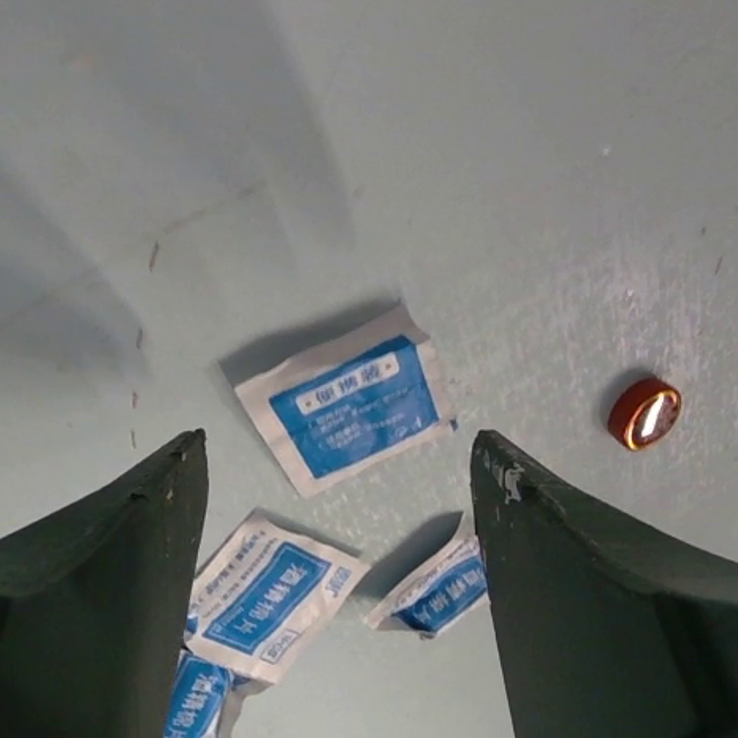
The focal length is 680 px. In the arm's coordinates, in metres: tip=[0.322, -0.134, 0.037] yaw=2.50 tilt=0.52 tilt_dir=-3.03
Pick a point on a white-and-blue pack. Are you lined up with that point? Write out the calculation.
White-and-blue pack: at (350, 401)
Where the gripper would land: (299, 391)
Gap right in the picture ≈ 0.013 m
Gap up in the picture ≈ -0.006 m
Picture right, in the arm's axes = (cos(yaw), sin(yaw)) = (cos(2.50), sin(2.50)) = (-0.801, 0.598)
Picture up, in the arm's axes = (-sin(yaw), cos(yaw)) = (-0.598, -0.801)
Move = gap right × picture right + gap up × picture up = 0.013 × (-0.801, 0.598) + (-0.006) × (-0.598, -0.801) = (-0.007, 0.013) m
Goal = tip + move = (0.322, -0.134) + (-0.007, 0.013) = (0.315, -0.121) m
Length of the move = √((-0.007)² + 0.013²) = 0.015 m
Lined up (within 0.02 m)? 0.015 < 0.02, so yes
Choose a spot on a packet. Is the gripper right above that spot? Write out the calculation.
Packet: at (276, 580)
Where the gripper would land: (299, 391)
Gap right in the picture ≈ -0.009 m
Gap up in the picture ≈ -0.065 m
Picture right, in the arm's axes = (cos(yaw), sin(yaw)) = (cos(2.50), sin(2.50)) = (-0.801, 0.598)
Picture up, in the arm's axes = (-sin(yaw), cos(yaw)) = (-0.598, -0.801)
Move = gap right × picture right + gap up × picture up = -0.009 × (-0.801, 0.598) + (-0.065) × (-0.598, -0.801) = (0.046, 0.047) m
Goal = tip + move = (0.322, -0.134) + (0.046, 0.047) = (0.368, -0.087) m
Length of the move = √(0.046² + 0.047²) = 0.066 m
Lined up (within 0.02 m)? 0.066 ≥ 0.02, so no
